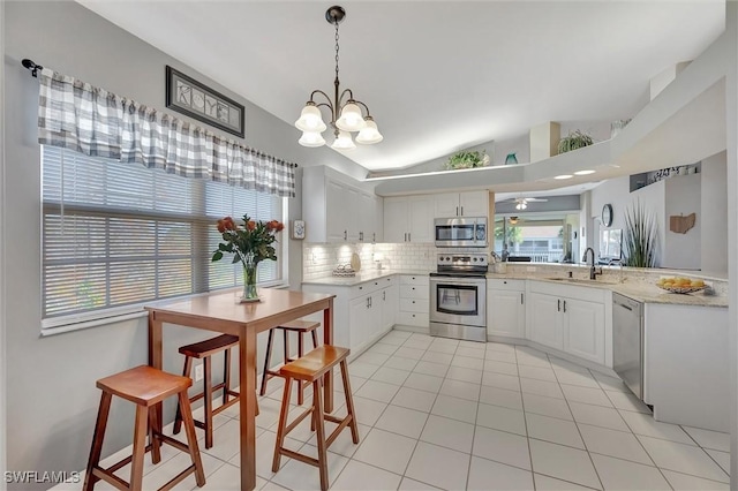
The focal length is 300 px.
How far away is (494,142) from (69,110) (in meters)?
4.72

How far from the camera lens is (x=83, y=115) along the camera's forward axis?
170 cm

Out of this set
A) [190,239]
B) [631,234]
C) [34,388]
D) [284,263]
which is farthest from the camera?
[631,234]

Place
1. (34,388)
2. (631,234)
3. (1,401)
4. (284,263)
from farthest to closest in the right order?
(631,234) → (284,263) → (34,388) → (1,401)

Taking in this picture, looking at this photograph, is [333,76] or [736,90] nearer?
[736,90]

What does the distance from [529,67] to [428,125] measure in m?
1.27

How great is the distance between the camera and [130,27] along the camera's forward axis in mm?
1938

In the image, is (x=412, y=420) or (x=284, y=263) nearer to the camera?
(x=412, y=420)

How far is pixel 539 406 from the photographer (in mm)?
2520

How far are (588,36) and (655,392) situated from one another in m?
2.80

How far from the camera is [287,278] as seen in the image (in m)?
3.37

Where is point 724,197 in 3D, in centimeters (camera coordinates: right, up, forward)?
(398, 54, 338)

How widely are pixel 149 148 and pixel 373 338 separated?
311 centimetres

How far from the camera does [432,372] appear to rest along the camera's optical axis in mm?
3168

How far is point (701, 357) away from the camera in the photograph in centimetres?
221

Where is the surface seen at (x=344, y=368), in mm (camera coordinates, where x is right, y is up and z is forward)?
(-173, -859, 2109)

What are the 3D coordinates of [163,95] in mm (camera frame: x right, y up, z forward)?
(-1480, 1082, 2168)

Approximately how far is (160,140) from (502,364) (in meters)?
3.82

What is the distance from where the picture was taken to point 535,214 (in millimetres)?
9070

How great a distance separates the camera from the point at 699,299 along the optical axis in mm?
2355

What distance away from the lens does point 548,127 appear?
3.95 m

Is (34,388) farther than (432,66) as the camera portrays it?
No

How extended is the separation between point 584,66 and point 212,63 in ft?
10.5
